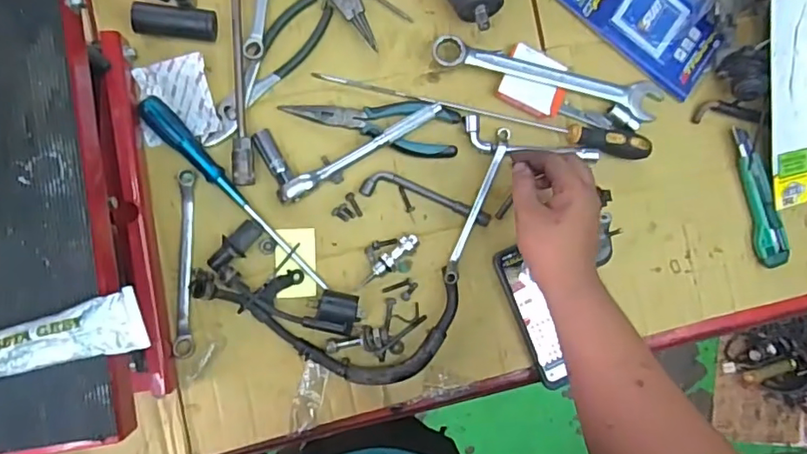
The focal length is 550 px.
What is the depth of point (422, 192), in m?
0.603
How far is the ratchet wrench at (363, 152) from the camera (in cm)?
58.8
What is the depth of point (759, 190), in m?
0.659
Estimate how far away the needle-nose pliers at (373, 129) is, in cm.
59.8
